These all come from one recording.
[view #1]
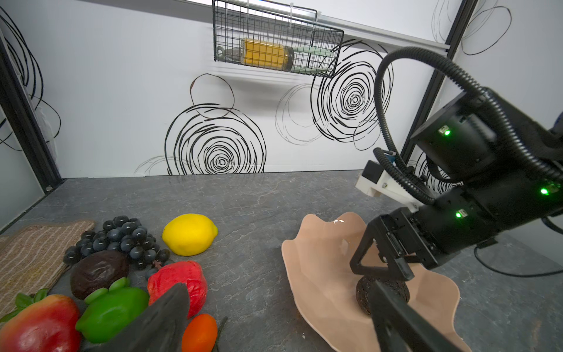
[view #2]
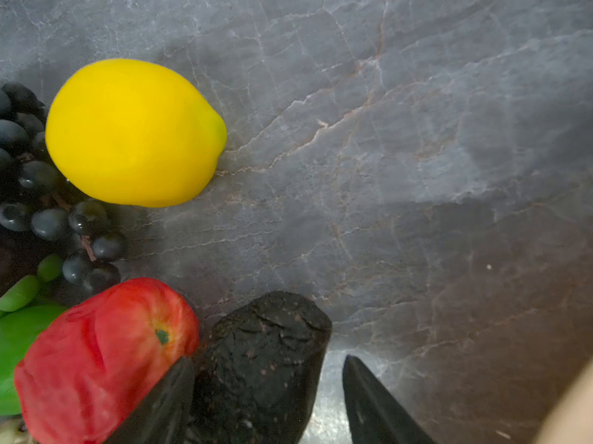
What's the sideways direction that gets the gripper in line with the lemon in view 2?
Left
